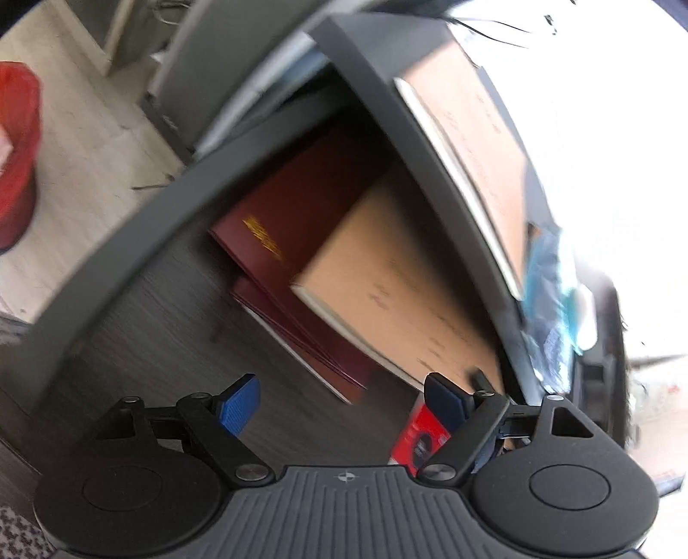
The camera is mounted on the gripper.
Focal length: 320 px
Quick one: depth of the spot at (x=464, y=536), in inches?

1.6 in

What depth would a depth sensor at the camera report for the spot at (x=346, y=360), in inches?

10.3 in

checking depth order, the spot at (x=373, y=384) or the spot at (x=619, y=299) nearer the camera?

The spot at (x=373, y=384)

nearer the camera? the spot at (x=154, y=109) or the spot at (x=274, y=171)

The spot at (x=274, y=171)

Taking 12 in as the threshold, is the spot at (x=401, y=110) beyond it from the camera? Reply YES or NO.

NO

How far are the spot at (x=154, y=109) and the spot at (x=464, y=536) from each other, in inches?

31.6 in

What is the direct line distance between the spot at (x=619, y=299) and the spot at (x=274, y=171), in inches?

32.4 in

